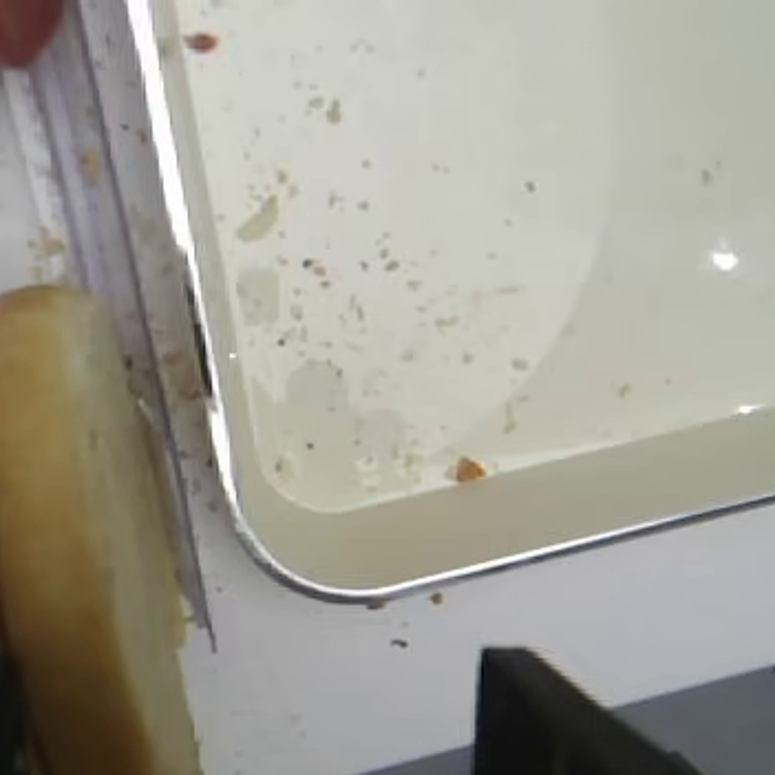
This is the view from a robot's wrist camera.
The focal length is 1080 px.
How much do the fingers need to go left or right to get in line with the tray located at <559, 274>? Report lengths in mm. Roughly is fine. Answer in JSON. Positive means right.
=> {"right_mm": 66}
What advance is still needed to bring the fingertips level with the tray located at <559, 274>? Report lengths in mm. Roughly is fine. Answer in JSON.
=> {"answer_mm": 125}
